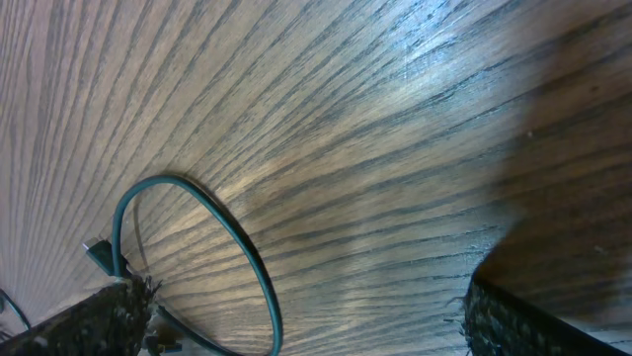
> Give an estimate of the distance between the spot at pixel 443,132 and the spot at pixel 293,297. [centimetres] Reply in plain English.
Measured in 3D, the distance from the spot at pixel 443,132 to the spot at pixel 293,297 is 9.4 centimetres.
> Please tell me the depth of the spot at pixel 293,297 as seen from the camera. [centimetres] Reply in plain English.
The distance between the camera and the spot at pixel 293,297 comes out to 13.8 centimetres.
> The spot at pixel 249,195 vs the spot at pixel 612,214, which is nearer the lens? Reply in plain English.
Comparing the spot at pixel 249,195 and the spot at pixel 612,214, the smaller distance from the camera belongs to the spot at pixel 612,214.
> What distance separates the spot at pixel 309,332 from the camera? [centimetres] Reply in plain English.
Along the camera's viewing axis, the spot at pixel 309,332 is 14.2 centimetres out.
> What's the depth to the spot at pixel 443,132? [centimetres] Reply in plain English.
Measured from the camera, the spot at pixel 443,132 is 8.3 centimetres away.
